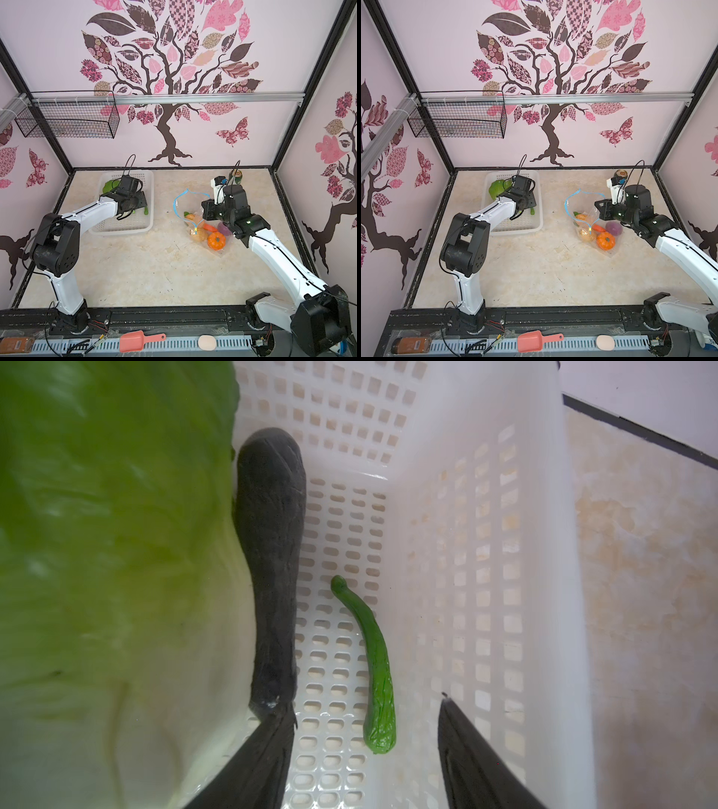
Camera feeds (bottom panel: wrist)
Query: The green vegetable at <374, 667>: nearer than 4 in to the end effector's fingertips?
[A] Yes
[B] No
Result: [A]
